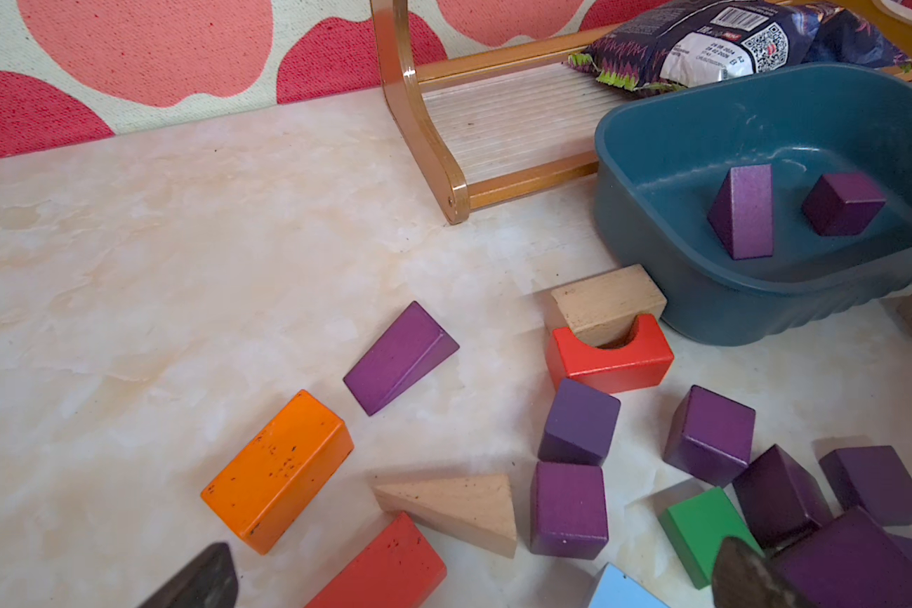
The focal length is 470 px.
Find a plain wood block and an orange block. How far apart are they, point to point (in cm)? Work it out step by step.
Plain wood block: at (465, 506), depth ≈ 19.8 cm
Orange block: at (259, 494), depth ≈ 20.1 cm
Difference in the image plane ≈ 8.7 cm
Depth difference = 20.1 − 19.8 = 0.3 cm
Straight-line distance = √(difference in the image plane² + depth difference²) = √(8.7² + 0.3²) = 8.7 cm
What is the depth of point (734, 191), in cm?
30.6
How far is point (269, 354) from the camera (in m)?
0.28
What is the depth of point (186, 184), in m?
0.38
